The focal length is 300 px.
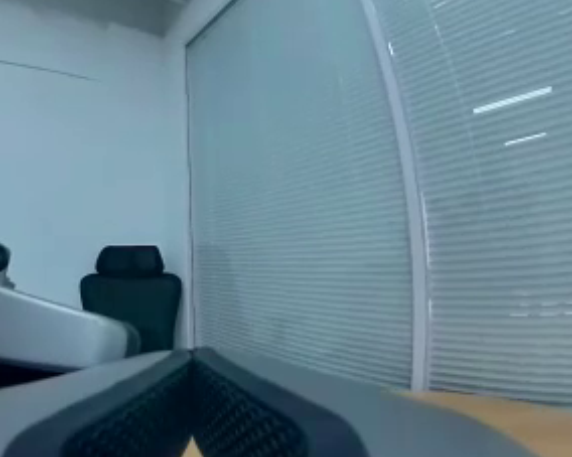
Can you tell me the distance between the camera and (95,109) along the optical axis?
4.422 ft

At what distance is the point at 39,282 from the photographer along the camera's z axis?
1121 mm

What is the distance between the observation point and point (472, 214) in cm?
74.5

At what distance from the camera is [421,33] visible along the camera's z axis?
783mm

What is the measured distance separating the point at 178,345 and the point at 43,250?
2.781 ft

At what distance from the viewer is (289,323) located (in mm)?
1105

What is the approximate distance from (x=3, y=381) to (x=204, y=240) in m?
1.37

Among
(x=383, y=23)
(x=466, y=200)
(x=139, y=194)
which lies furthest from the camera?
(x=139, y=194)

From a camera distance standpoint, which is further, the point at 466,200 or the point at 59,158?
the point at 59,158

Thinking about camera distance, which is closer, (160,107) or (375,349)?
(375,349)

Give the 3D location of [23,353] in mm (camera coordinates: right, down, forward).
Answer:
(-100, 55, 88)

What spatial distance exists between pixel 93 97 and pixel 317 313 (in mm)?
1549

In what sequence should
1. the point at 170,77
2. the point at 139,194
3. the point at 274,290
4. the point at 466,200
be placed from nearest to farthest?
the point at 466,200, the point at 274,290, the point at 139,194, the point at 170,77

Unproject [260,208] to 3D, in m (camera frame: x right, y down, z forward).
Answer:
(-0.096, -0.078, 1.202)

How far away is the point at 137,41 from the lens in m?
1.55

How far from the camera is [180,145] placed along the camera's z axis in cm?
156.9

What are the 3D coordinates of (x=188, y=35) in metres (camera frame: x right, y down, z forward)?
(-0.528, -1.168, 1.543)

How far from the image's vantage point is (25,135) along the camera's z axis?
1077 millimetres

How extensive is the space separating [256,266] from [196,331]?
1.836 ft

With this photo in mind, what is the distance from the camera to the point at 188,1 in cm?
154.8

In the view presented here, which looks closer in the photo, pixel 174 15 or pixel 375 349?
pixel 375 349

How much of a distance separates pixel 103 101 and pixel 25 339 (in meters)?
1.74

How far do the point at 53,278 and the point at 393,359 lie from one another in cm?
144.3
